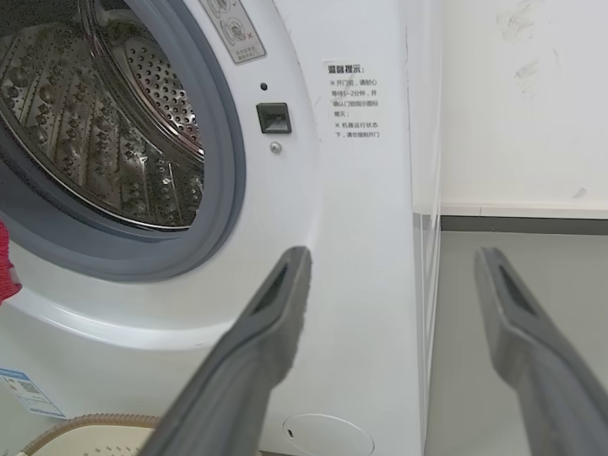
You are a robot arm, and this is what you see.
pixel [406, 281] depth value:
13 in
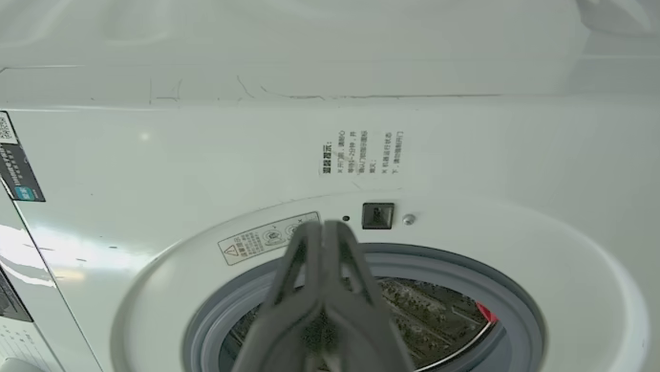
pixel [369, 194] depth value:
13 in
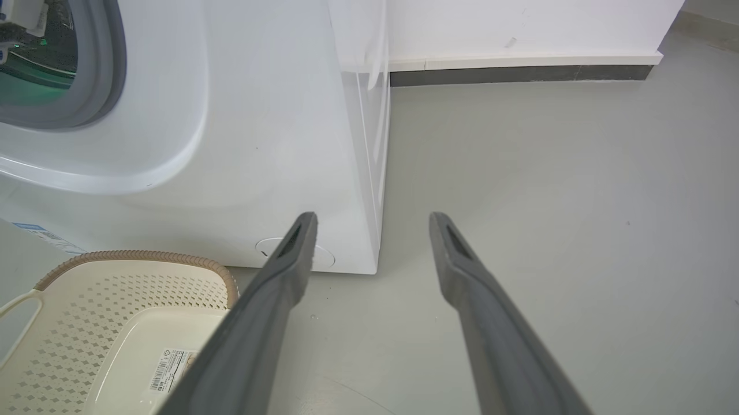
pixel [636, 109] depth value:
25 in
